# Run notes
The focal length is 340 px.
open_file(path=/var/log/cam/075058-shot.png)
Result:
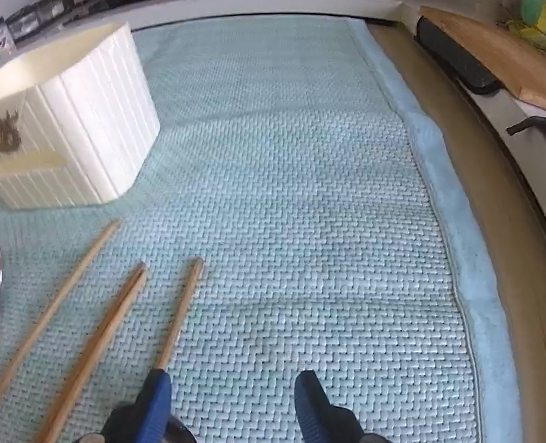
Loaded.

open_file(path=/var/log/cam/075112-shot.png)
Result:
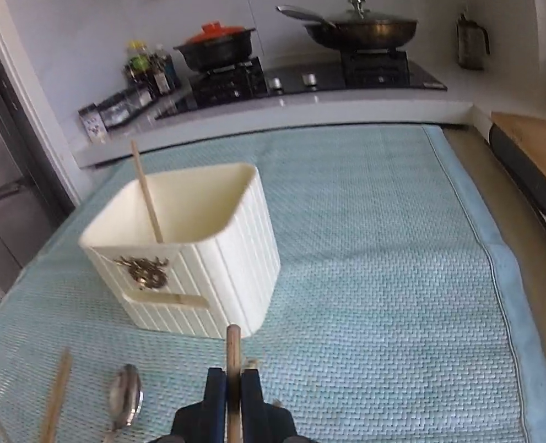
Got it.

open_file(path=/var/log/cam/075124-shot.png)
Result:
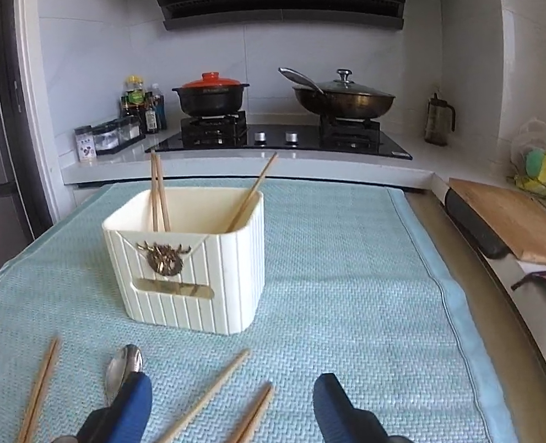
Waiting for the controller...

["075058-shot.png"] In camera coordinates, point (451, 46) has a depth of 38.8 centimeters.
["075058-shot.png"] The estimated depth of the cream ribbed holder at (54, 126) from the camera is 19.8 centimeters.
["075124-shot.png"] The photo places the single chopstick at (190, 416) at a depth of 25.1 centimeters.
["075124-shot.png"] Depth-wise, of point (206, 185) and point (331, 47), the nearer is point (206, 185).
